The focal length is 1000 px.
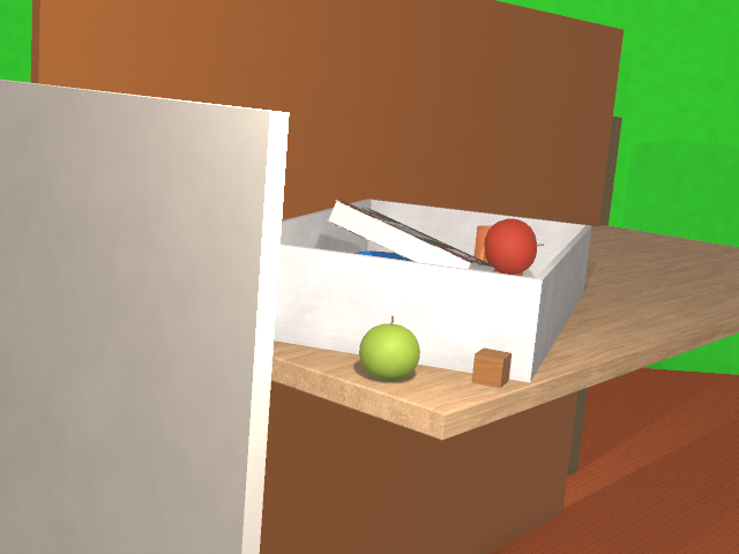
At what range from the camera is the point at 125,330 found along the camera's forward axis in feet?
2.860

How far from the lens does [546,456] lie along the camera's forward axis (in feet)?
9.188

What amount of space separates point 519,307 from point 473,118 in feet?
3.816

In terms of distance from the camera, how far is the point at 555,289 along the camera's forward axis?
1272 mm

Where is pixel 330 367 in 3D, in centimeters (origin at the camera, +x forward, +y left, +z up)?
(113.7, 4.4, -10.3)

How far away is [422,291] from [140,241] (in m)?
0.411

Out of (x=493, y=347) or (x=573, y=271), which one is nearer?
(x=493, y=347)

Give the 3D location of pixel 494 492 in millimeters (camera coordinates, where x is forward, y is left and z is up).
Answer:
(2611, -329, -565)

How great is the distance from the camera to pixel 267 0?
5.576 feet

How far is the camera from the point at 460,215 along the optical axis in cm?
174.3

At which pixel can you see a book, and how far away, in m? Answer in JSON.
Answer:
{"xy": [402, 238], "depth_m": 1.315}

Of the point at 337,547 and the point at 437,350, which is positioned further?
the point at 337,547

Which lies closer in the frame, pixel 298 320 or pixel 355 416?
pixel 298 320

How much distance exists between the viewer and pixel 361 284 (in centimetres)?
118.7

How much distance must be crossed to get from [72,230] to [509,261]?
673mm

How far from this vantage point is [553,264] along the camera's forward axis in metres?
1.236

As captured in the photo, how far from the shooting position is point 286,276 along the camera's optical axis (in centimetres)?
121.5

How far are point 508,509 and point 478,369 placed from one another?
5.490 ft

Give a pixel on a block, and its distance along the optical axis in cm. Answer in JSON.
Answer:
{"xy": [491, 367], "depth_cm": 111.1}
